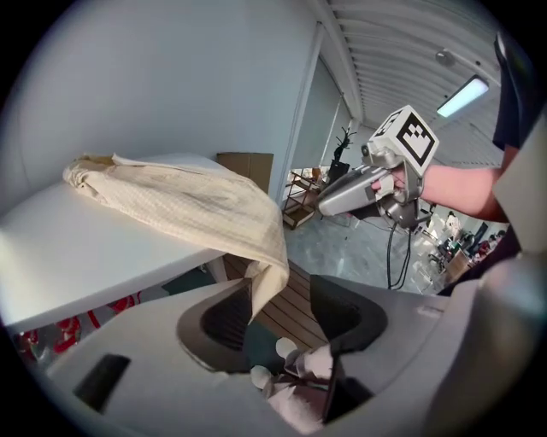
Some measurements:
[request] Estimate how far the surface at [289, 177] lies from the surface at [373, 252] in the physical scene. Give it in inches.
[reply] 72.2 in
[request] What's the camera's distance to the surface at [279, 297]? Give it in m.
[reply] 0.898 m
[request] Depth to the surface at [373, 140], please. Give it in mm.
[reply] 154 mm
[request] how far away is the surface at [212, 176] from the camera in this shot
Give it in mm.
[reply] 220 mm
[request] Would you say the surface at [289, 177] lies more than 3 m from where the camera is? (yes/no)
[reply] no
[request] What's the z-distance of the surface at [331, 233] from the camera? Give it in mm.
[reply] 2066 mm
